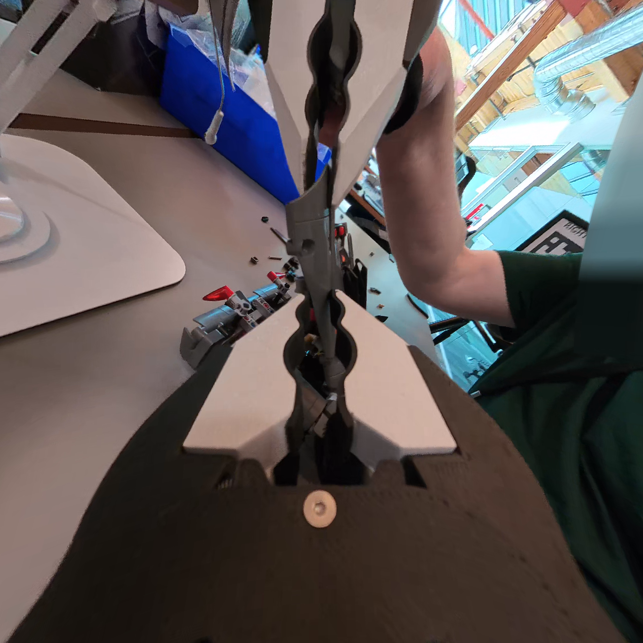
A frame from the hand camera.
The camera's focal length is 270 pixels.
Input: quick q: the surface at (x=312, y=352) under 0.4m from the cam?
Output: yes
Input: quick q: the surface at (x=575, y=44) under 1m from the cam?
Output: no
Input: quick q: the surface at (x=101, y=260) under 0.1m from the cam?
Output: no
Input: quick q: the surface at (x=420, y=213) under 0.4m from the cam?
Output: yes
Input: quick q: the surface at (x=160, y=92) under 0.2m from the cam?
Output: no
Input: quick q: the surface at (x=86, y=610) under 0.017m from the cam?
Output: no
